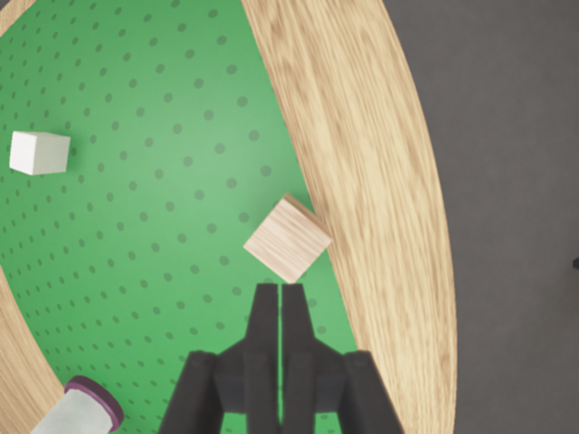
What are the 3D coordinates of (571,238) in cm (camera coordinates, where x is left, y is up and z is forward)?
(-140.0, -10.6, 99.9)

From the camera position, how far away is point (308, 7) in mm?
192

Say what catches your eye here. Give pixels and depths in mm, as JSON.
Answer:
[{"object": "block", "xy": [289, 239], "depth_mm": 183}]

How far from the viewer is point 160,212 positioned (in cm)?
22.6

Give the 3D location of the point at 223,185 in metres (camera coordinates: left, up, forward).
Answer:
(0.050, 0.024, 0.220)

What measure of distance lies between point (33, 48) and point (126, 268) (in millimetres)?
272

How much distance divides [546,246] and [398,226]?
1379 mm

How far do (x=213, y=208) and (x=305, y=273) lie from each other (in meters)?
0.088

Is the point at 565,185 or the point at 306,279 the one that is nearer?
the point at 306,279

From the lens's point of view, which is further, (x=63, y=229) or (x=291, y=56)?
(x=63, y=229)

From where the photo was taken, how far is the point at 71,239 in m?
0.238

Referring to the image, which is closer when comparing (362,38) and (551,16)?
(362,38)

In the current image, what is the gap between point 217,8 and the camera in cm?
19.3

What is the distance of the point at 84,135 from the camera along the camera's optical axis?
218mm

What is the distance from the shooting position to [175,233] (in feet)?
0.751

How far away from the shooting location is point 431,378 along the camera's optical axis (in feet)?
0.808

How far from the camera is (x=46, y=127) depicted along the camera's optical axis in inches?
8.59

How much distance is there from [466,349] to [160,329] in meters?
1.397
